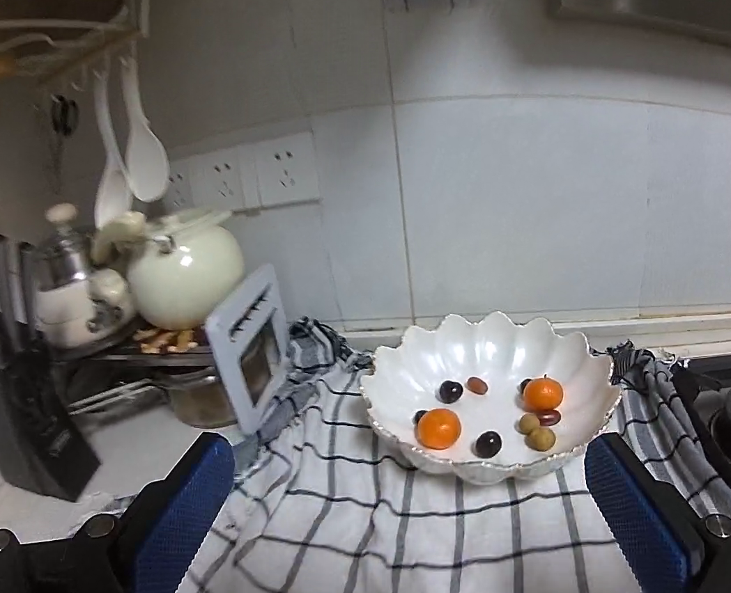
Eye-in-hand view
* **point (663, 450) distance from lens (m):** 0.35
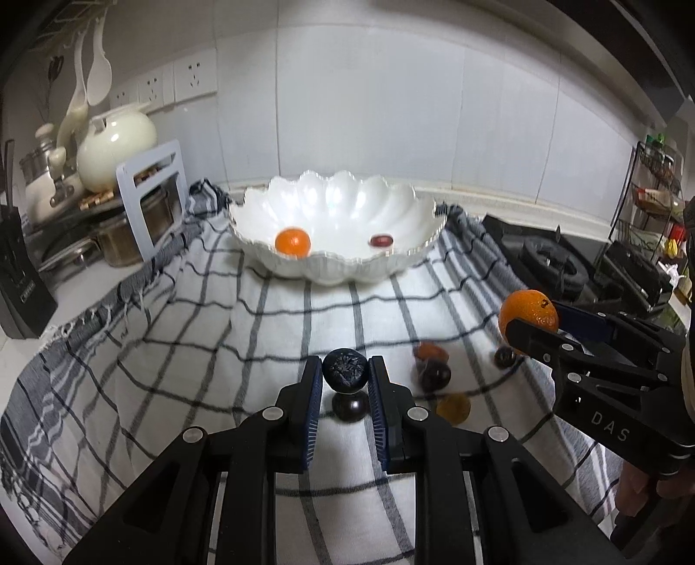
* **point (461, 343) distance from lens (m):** 0.25
